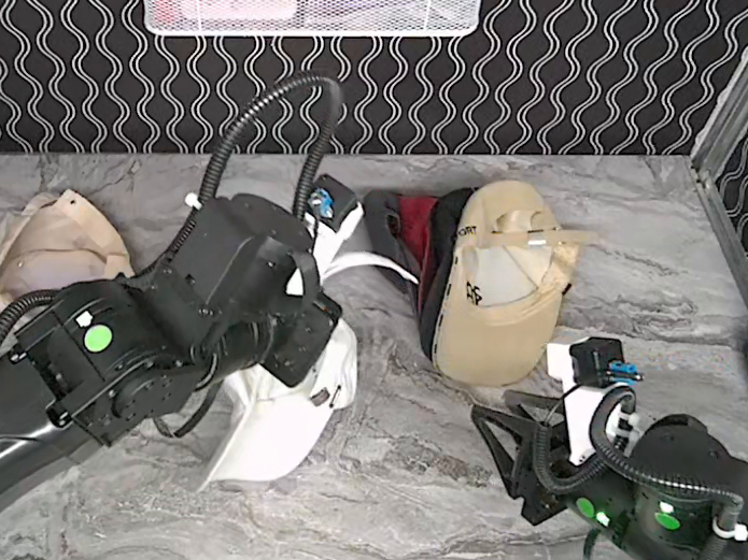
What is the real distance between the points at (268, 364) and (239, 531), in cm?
36.8
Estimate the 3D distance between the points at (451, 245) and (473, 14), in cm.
27.3
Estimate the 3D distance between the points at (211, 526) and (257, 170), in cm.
55.5
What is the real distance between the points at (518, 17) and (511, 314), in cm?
40.5
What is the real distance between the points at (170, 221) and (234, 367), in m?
0.670
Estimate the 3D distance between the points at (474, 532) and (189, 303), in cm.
56.3
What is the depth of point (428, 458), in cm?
93.0
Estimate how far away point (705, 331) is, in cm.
104.1
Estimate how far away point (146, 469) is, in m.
0.920
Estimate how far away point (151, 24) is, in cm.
94.3
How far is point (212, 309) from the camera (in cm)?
45.9
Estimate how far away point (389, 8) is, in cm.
91.2
